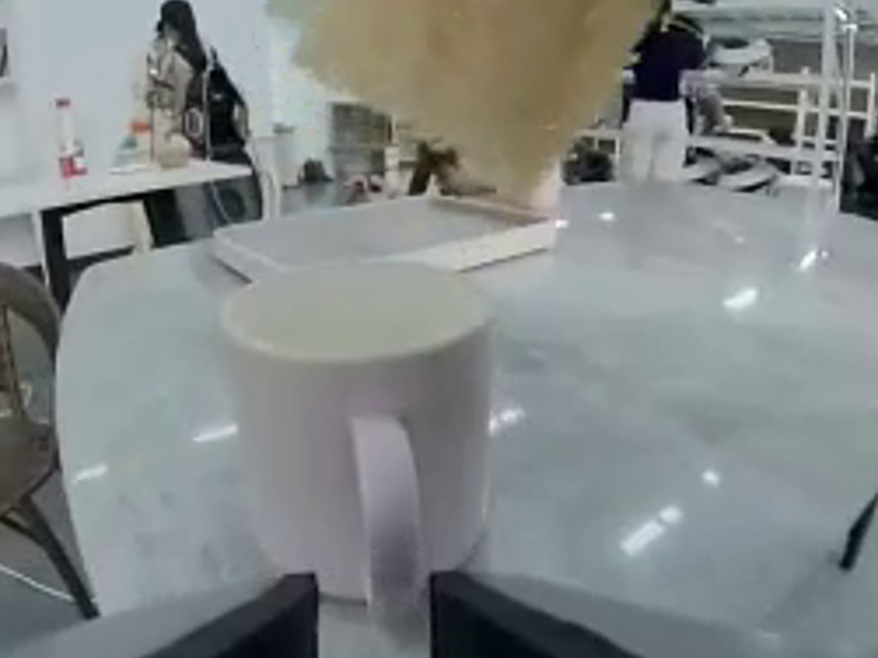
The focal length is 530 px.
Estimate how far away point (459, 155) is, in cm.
12.6
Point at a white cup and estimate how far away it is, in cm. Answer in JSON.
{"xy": [351, 411], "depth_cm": 13.3}
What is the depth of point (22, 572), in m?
0.990
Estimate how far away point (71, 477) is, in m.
0.214
